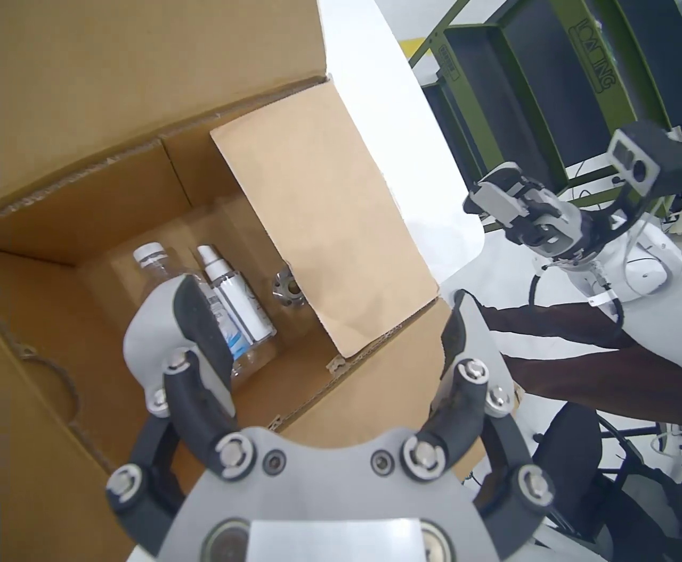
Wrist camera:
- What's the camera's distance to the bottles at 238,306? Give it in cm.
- about 30.5 cm
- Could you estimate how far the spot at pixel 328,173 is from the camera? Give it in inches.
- about 8.9 in
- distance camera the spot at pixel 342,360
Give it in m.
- about 0.234 m
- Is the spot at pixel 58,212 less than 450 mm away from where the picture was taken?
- yep
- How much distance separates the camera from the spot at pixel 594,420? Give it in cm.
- about 98.7 cm
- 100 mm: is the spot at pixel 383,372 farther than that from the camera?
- yep
